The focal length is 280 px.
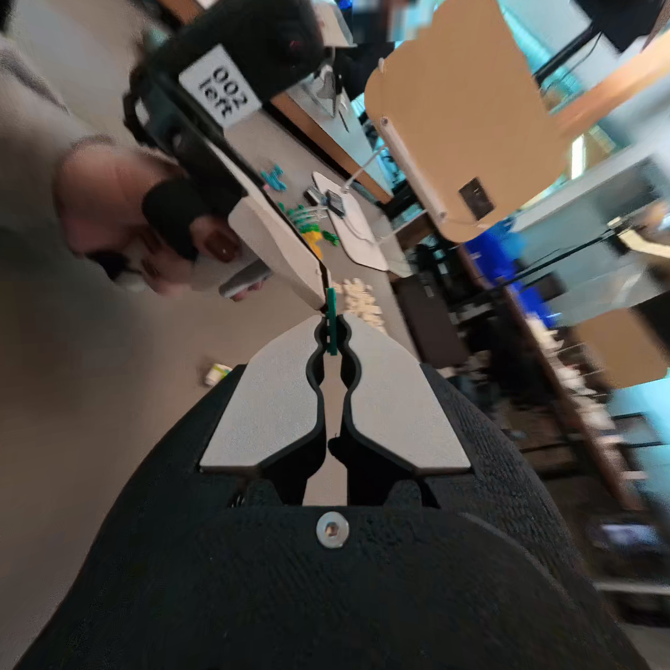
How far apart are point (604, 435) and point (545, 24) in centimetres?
470.6

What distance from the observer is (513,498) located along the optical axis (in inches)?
2.29

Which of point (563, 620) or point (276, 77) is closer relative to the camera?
point (563, 620)

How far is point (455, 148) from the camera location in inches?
19.80

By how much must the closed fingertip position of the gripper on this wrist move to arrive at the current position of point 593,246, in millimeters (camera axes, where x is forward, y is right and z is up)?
(2943, 2835, 960)

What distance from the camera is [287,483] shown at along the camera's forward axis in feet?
0.233

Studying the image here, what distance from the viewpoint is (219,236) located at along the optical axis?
0.424 ft

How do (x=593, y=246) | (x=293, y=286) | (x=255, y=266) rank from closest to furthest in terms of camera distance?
1. (x=293, y=286)
2. (x=255, y=266)
3. (x=593, y=246)

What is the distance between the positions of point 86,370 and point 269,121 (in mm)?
567

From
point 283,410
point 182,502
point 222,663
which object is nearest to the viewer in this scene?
point 222,663

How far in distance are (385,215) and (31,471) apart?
90.2cm

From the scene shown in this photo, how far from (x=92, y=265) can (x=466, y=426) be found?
262 mm

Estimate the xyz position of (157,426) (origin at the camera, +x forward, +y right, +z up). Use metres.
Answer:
(0.193, -0.122, -0.063)

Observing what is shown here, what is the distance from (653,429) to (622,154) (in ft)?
9.498

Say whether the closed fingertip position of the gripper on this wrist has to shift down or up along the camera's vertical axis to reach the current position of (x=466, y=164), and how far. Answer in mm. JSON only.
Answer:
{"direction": "up", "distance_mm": 302}

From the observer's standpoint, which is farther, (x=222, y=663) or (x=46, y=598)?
(x=46, y=598)

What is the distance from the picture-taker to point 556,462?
3.249 meters

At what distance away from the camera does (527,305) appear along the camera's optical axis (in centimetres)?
180.0

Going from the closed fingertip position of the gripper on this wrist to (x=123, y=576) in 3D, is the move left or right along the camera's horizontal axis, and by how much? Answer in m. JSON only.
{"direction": "left", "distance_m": 0.035}

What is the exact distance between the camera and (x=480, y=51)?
17.79 inches

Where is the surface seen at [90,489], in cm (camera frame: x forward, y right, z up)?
(15.7, -13.7, -8.6)

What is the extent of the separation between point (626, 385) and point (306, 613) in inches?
71.34

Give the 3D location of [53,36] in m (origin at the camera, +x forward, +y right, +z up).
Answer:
(0.265, -0.265, 0.281)

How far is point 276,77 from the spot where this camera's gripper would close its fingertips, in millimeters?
149

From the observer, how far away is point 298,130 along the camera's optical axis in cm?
64.7

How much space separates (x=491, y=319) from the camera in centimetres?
190.8

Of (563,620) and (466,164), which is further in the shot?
(466,164)
